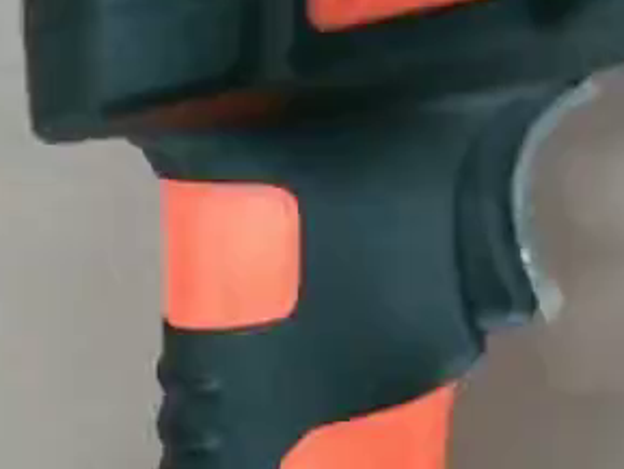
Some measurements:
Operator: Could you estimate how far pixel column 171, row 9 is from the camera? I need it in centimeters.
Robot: ~9 cm
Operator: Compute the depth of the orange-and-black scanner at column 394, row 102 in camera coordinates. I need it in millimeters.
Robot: ~97 mm
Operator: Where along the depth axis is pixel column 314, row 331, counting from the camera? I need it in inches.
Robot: ~4 in
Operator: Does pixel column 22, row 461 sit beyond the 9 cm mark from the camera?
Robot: yes
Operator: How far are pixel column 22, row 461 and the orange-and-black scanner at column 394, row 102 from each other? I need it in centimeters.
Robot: ~14 cm
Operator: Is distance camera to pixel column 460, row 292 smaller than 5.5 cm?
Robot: no
